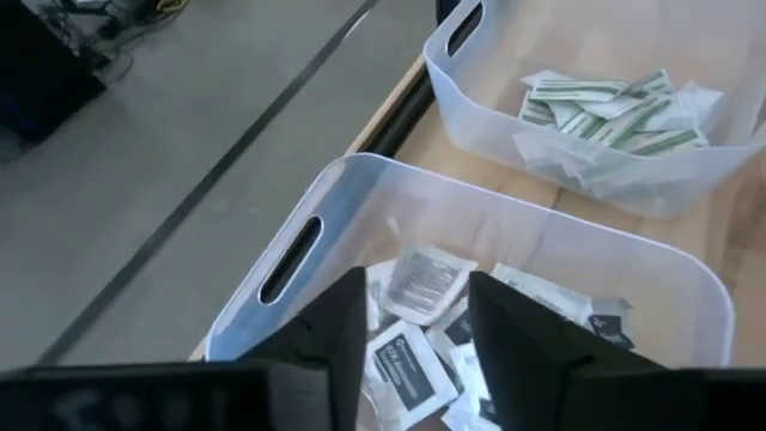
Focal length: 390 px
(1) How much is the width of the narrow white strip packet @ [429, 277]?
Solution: 46 mm
